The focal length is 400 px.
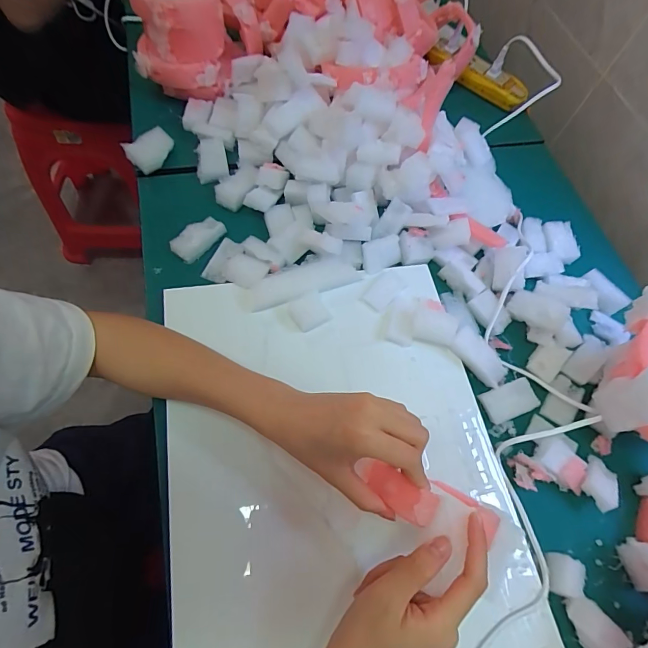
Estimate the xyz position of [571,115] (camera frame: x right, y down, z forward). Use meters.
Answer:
(0.444, -0.372, 0.710)

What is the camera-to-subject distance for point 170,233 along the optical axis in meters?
0.442

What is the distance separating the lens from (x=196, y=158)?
509mm

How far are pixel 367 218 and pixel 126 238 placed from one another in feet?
3.060

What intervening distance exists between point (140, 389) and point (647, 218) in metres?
0.748

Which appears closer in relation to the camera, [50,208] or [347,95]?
[347,95]

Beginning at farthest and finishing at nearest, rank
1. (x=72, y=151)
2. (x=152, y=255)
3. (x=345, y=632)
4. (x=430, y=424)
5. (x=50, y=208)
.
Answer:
(x=50, y=208) > (x=72, y=151) > (x=152, y=255) > (x=430, y=424) > (x=345, y=632)

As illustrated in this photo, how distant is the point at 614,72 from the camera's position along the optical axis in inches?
24.99

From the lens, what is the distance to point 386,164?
0.468 m

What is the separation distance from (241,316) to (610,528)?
1.349ft

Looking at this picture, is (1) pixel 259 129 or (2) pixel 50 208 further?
(2) pixel 50 208

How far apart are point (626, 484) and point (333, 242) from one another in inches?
14.91

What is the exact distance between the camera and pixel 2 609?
256mm

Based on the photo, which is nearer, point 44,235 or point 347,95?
point 347,95

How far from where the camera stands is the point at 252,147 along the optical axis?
1.606ft

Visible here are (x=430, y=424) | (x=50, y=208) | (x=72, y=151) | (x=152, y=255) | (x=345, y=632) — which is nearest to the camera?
(x=345, y=632)

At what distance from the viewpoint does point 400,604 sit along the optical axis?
23.8 centimetres

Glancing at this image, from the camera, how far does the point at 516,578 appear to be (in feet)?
1.092

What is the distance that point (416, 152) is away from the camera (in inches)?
18.43

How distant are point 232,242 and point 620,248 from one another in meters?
0.632

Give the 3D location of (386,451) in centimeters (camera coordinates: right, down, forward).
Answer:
(4.1, 8.2, 25.6)

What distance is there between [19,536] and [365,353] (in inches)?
12.55

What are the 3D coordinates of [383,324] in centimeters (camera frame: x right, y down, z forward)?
(6.4, 0.0, 42.5)
